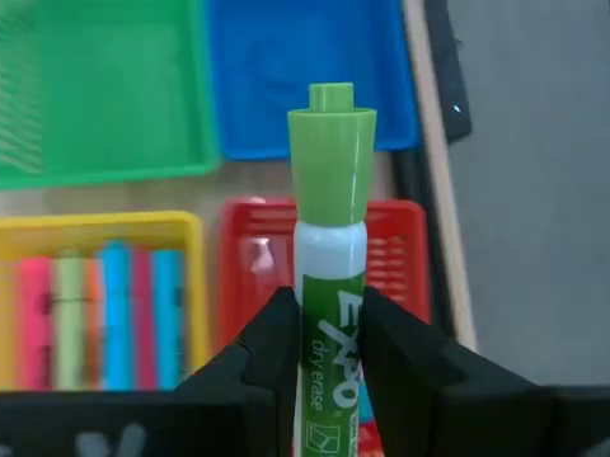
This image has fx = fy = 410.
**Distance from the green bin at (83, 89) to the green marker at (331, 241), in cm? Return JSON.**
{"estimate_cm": 23.5}

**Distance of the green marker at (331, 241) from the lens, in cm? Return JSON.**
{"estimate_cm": 8.6}

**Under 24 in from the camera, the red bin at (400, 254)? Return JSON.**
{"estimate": true}

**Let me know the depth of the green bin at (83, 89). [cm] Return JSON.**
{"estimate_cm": 24.9}

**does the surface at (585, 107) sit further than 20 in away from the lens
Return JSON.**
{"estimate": true}

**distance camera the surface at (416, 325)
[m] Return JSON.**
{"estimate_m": 0.082}

